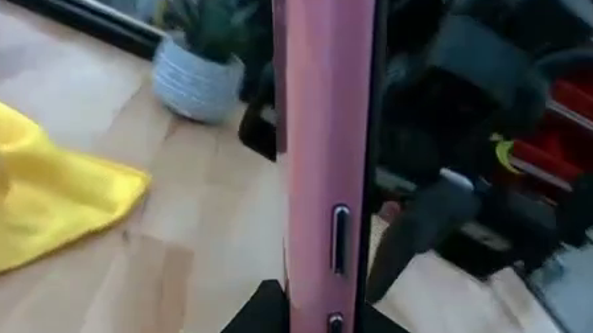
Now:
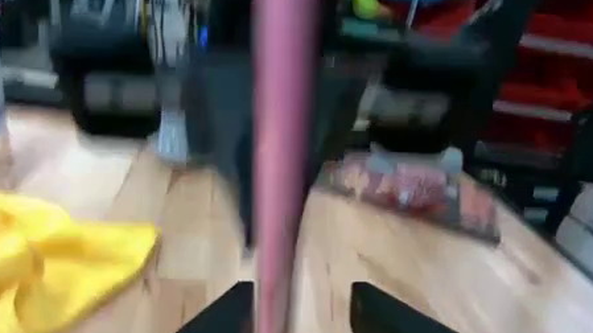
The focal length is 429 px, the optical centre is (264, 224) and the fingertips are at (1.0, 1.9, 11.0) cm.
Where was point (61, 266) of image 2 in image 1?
[29, 191]
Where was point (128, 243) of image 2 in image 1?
[113, 184]
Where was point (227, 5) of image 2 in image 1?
out of view
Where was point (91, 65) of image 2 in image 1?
out of view
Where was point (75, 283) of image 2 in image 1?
[43, 216]
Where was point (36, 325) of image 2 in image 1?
out of view
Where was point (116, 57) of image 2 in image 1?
out of view
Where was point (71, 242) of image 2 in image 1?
[46, 165]
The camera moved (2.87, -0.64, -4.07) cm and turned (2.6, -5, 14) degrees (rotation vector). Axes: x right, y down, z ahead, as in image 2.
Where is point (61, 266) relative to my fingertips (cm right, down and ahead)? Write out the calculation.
In image 1: (29, 191)
Lens distortion: small
Corrected for the turn = (29, 191) rotated by (-2.6, 5, -14) degrees = (77, 262)
Disparity in x = 77 - 61 = 16 px
Pixels from centre = 77 - 264 = -187 px
Depth = (focal length * move right - pixels from centre * move ahead) / disparity = (429 * 2.87 - (-187) * (-4.07)) / 16 = (1231.23 - 761.09) / 16 = 470.14 / 16 = 29.4 cm
Right of the camera = (x - centre x) * depth / focal length = (61 - 264) * 29.4 / 429 = -13.9 cm
Down from the camera = (y - centre y) * depth / focal length = (266 - 224) * 29.4 / 429 = 2.9 cm
Offset = (right, down, depth) - fingertips = (-13.9, 2.9, 29.4) - (1.0, 1.9, 11.0) = (-14.9, 1.0, 18.4) cm
Between the fingers? no
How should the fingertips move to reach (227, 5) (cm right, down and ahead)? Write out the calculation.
In image 1: out of view, so can't triangulate
Depth by eye ≈ 18.7 cm
Right of the camera = (x - centre x) * depth / focal length = (227 - 264) * 18.7 / 429 = -1.6 cm
Down from the camera = (y - centre y) * depth / focal length = (5 - 224) * 18.7 / 429 = -9.5 cm
Offset = (right, down, depth) - fingertips = (-1.6, -9.5, 18.7) - (1.0, 1.9, 11.0) = (-2.6, -11.4, 7.7) cm
Between the fingers? no
